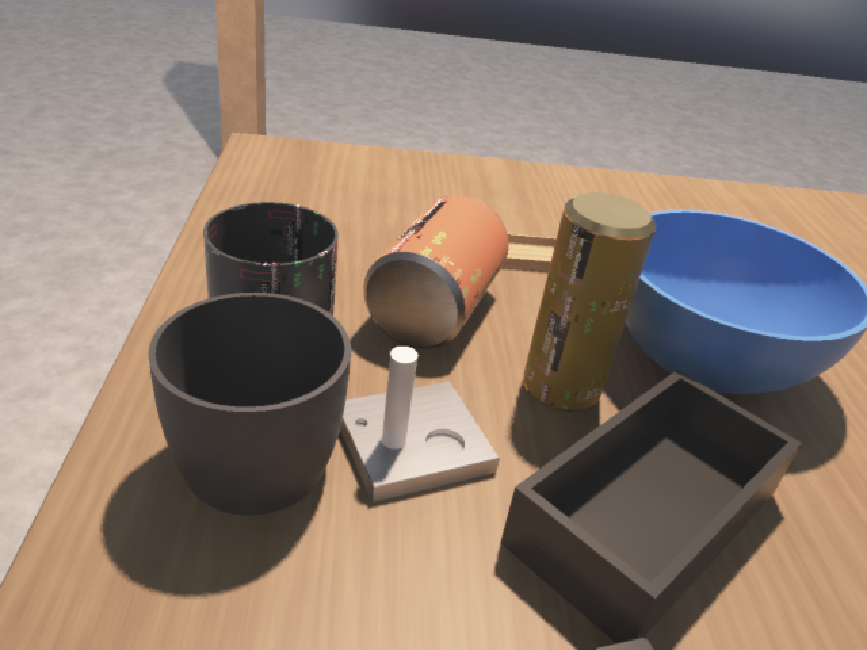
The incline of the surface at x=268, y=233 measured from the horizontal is 90 deg.
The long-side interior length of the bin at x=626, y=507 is 0.145 metres.
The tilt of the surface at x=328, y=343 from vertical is 1 deg.
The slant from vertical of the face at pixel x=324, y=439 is 6 deg.
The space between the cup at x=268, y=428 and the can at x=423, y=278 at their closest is 0.091 metres.
